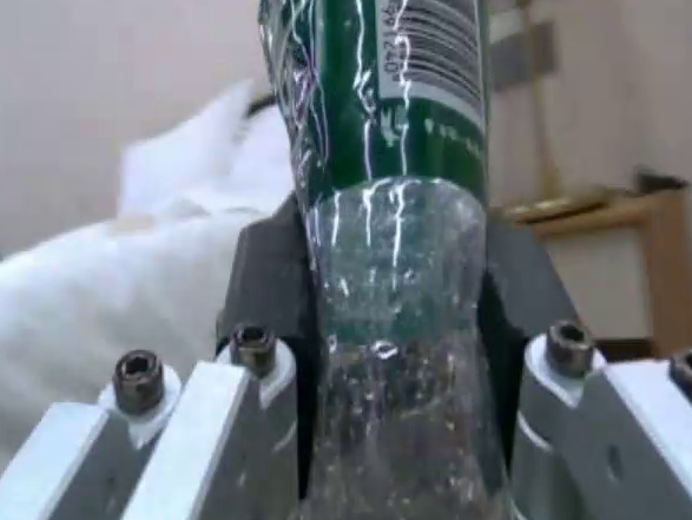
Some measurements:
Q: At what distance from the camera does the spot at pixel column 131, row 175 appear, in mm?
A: 2112 millimetres
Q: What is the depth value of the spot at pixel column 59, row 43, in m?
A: 2.835 metres
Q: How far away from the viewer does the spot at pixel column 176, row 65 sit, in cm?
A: 230.8 centimetres
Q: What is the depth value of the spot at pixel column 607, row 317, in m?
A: 1.007 metres
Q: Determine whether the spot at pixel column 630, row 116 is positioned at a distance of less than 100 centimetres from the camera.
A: No
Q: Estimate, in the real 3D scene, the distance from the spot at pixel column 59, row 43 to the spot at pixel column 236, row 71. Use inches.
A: 52.6 inches
